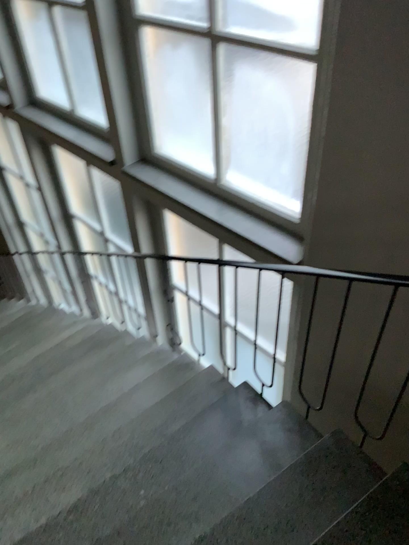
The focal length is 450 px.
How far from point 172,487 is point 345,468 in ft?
2.53

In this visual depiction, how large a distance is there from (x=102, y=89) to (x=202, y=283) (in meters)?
1.58

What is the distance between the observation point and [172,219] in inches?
141

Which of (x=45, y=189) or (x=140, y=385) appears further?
(x=45, y=189)

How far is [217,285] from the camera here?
3416mm

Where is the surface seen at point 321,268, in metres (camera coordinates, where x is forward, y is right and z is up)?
(2.13, 0.55, -0.01)

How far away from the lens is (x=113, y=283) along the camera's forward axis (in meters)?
4.90

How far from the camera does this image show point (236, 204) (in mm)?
2734

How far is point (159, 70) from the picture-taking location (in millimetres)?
2721

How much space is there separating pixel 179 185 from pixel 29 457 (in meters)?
1.91

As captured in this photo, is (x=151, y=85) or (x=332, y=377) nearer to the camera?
(x=332, y=377)

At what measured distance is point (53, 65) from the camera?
144 inches

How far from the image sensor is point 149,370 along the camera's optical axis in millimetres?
3246

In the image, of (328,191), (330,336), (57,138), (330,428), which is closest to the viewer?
(328,191)

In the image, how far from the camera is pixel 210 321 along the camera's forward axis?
3.65 meters

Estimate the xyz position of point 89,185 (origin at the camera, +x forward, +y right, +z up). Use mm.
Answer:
(4477, -1124, 803)

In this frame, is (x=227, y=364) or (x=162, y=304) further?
(x=162, y=304)

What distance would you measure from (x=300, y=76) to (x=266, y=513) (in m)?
1.82

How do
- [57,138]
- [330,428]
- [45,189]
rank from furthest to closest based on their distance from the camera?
1. [45,189]
2. [57,138]
3. [330,428]

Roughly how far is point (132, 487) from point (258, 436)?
2.12 ft

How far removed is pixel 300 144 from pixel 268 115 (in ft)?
0.75

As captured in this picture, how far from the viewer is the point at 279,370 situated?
2830 millimetres

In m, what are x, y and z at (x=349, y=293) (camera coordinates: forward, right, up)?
(2.05, 0.66, -0.12)
